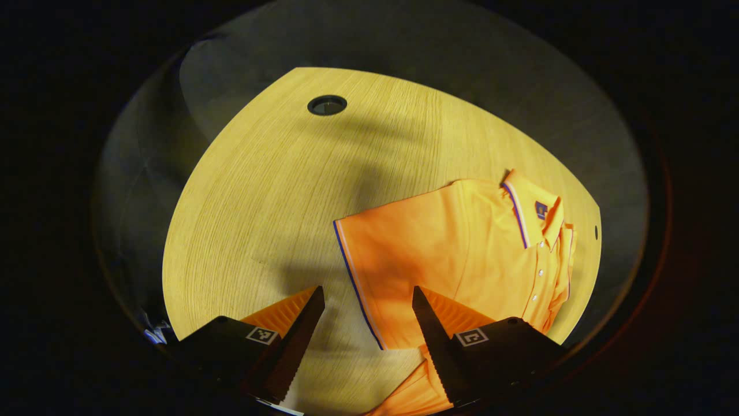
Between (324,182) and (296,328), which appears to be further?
(324,182)

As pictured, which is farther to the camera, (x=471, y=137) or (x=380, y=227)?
(x=471, y=137)

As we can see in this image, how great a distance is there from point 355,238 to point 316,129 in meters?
0.16

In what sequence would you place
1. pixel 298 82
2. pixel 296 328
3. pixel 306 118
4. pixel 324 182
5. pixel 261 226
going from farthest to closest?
pixel 298 82
pixel 306 118
pixel 324 182
pixel 261 226
pixel 296 328

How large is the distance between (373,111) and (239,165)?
7.60 inches

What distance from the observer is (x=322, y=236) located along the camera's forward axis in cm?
16.3

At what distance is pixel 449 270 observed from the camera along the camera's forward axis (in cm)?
16.3

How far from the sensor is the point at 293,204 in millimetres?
167

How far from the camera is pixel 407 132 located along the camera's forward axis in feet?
0.71

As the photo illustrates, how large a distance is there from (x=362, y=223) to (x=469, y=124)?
25.9 centimetres

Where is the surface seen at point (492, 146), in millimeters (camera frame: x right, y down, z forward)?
(200, -120, 234)

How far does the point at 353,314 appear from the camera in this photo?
145mm

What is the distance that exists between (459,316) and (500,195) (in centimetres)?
18.7

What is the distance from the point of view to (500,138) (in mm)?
247

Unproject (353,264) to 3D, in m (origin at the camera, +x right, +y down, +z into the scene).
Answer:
(-0.014, 0.053, 0.157)

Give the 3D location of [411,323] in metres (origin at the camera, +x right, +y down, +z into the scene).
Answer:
(0.040, 0.120, 0.142)

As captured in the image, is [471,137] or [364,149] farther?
[471,137]

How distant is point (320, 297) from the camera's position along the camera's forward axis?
0.13 m

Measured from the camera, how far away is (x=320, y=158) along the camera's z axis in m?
0.19

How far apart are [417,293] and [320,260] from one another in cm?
9.0

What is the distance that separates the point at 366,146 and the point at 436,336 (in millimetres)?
212

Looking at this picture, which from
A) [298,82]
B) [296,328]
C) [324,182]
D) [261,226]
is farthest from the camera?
[298,82]

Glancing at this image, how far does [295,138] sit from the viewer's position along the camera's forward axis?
0.19 m
